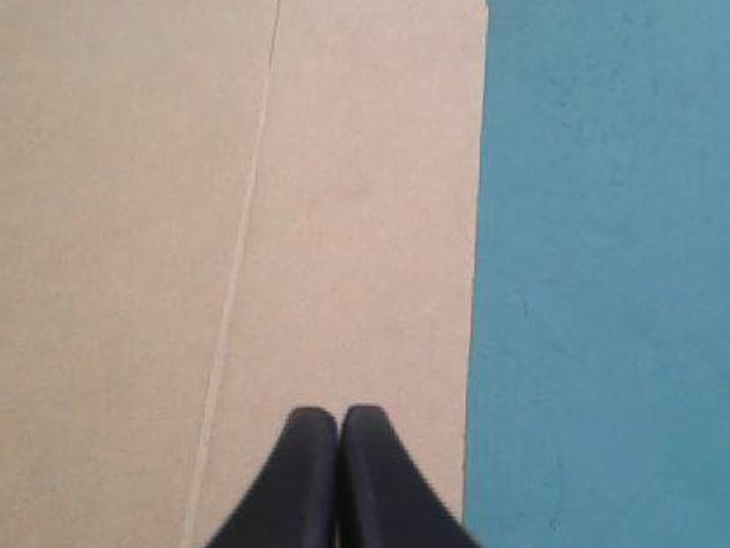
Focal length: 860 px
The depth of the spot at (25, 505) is 319 mm.
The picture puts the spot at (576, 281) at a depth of 371 mm.
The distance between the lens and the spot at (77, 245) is 361 mm.
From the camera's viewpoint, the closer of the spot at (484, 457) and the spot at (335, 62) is the spot at (484, 457).
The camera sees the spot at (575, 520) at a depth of 332 mm.
